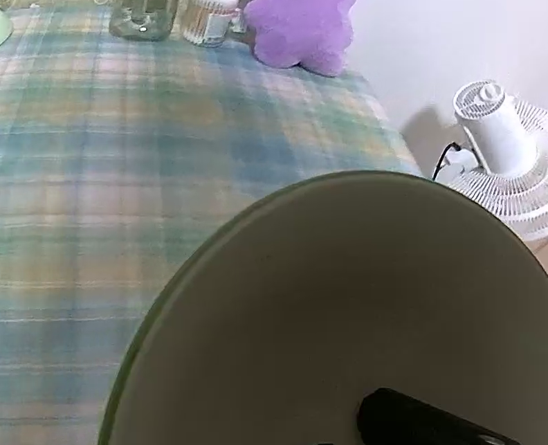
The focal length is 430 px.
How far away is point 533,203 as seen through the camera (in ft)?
1.997

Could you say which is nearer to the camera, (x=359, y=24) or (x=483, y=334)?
(x=483, y=334)

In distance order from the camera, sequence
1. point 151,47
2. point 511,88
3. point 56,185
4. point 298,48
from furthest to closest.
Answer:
1. point 511,88
2. point 298,48
3. point 151,47
4. point 56,185

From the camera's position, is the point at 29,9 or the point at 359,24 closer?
the point at 29,9

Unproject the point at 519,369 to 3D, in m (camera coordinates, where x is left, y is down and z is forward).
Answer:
(-0.072, 0.036, 0.102)

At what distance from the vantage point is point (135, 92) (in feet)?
1.275

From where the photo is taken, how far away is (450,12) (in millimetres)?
621

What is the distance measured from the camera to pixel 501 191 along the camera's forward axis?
0.658 m

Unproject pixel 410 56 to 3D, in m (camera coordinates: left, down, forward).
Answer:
(-0.242, -0.306, 0.692)

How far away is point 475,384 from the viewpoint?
110mm

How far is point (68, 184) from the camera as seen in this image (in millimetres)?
292

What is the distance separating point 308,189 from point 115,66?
1.324ft

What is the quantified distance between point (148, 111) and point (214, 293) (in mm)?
338

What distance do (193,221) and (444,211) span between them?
0.235 metres

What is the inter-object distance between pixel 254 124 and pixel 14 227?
0.791 ft

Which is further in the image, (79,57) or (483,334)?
(79,57)

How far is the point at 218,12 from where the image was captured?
45.9cm

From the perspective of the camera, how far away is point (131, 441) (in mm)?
58

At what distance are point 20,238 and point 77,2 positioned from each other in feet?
1.361

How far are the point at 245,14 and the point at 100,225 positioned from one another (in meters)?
0.344

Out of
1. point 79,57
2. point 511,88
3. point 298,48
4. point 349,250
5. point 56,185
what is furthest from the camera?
point 511,88

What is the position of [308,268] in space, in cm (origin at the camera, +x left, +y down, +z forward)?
(-0.8, 1.0, 9.5)

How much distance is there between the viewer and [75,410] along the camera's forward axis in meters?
0.196
